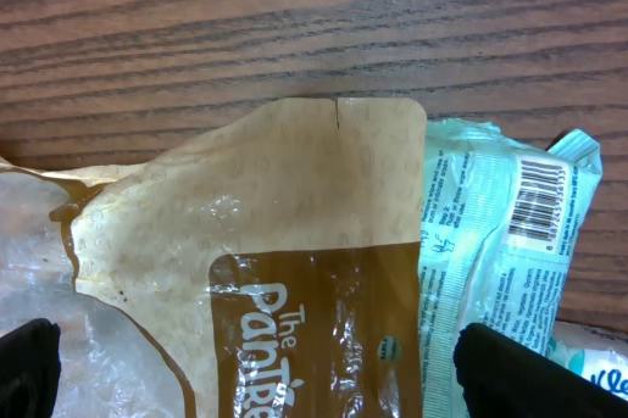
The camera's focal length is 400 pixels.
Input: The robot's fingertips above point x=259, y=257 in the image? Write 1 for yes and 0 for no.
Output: 0
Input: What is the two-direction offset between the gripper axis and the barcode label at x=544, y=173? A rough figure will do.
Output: 3 in to the right and 1 in up
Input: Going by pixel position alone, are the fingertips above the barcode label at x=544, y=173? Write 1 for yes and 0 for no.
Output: 0
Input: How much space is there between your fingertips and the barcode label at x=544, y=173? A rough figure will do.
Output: 4 in
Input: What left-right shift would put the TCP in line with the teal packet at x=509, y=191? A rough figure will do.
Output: 3 in to the right
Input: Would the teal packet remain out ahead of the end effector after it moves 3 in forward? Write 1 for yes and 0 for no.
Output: 0
